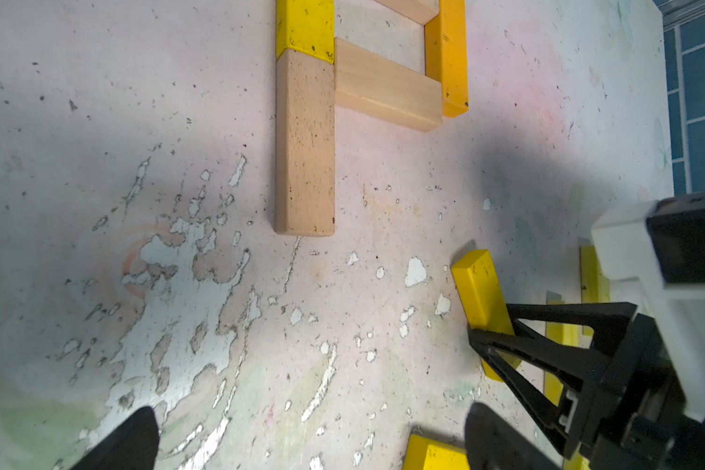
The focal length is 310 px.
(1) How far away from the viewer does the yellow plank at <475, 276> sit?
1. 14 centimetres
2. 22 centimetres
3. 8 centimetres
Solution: 2.
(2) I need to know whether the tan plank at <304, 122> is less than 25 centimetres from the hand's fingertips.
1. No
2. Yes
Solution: 2.
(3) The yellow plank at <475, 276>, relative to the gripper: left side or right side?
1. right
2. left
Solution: 1.
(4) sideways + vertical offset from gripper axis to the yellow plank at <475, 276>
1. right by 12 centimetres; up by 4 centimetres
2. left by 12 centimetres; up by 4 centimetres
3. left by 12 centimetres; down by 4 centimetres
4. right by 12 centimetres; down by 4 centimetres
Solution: 4.
